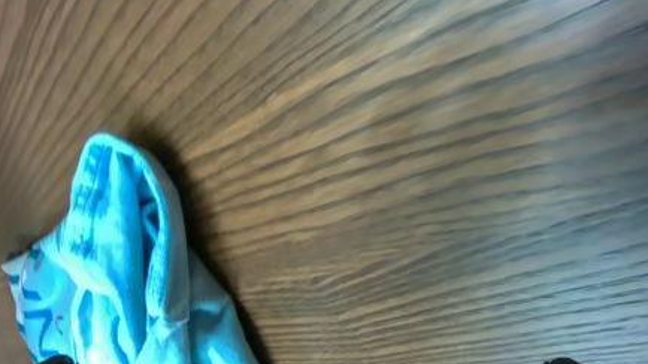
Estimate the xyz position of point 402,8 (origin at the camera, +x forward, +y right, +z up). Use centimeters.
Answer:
(14.2, 2.2, 5.0)

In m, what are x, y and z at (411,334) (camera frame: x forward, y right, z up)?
(0.189, 0.034, -0.060)

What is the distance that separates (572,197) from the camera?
0.138m

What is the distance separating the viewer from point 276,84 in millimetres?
175

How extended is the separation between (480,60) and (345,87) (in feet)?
0.143

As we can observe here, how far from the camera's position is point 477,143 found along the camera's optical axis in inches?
5.73

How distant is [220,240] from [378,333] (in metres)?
0.085

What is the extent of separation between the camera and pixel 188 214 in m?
0.232

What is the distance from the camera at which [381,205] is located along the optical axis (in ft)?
0.565

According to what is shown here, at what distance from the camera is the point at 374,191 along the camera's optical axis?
0.172 meters

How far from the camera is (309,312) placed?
0.215 meters

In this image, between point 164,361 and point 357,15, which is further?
point 164,361

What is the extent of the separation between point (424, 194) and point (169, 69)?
11.6cm

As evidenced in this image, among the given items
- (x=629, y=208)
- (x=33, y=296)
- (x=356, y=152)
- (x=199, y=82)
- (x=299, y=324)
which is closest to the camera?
(x=629, y=208)

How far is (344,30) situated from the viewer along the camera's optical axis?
15.3 centimetres

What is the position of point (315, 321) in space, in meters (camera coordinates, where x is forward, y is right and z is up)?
(0.216, -0.004, -0.063)

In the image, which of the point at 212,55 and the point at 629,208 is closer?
the point at 629,208

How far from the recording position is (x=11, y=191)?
329 millimetres

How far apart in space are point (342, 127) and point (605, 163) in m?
0.079

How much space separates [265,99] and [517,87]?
0.288 ft

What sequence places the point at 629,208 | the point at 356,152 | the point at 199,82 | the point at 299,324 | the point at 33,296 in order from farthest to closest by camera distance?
the point at 33,296 > the point at 299,324 > the point at 199,82 > the point at 356,152 > the point at 629,208

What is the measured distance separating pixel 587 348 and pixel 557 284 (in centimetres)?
2.5

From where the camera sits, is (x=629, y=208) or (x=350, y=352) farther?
(x=350, y=352)
